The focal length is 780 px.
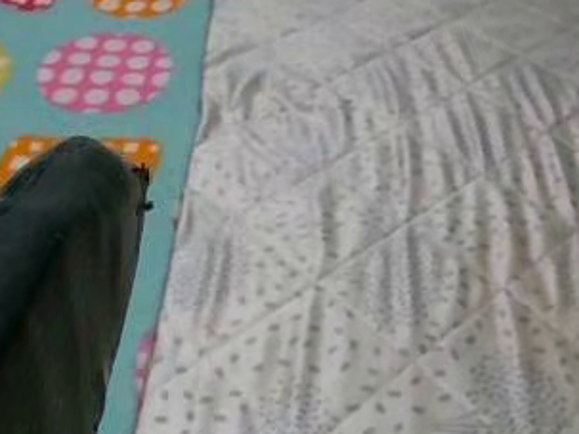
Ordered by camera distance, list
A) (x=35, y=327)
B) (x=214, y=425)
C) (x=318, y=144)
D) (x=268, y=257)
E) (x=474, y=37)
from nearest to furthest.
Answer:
(x=35, y=327) → (x=214, y=425) → (x=268, y=257) → (x=318, y=144) → (x=474, y=37)

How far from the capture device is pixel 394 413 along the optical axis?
490 millimetres

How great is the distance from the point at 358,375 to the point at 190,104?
0.32 meters

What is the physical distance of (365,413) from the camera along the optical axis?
1.608 feet

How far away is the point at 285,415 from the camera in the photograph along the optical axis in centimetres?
49.0

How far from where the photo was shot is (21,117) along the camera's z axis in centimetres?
69.3

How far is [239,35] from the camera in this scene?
0.80 metres

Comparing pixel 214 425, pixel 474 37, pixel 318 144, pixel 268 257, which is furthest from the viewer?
pixel 474 37

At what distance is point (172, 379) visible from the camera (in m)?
0.51

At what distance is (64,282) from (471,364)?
0.47m

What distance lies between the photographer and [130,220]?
0.09m

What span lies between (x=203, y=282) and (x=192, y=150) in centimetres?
14.7

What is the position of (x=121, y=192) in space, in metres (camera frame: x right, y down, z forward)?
(-0.019, -0.003, 0.089)

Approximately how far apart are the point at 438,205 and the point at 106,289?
552 mm

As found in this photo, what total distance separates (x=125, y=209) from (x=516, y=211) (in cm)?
56.2

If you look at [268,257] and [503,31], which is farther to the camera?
[503,31]

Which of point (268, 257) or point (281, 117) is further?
point (281, 117)

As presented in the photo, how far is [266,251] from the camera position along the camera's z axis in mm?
584

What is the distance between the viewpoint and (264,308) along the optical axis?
54.7 centimetres

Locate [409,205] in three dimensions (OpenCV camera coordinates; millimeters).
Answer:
(97, -9, 620)

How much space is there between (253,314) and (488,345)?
0.526 feet

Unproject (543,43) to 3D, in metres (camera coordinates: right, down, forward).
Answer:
(0.269, -0.183, 0.799)
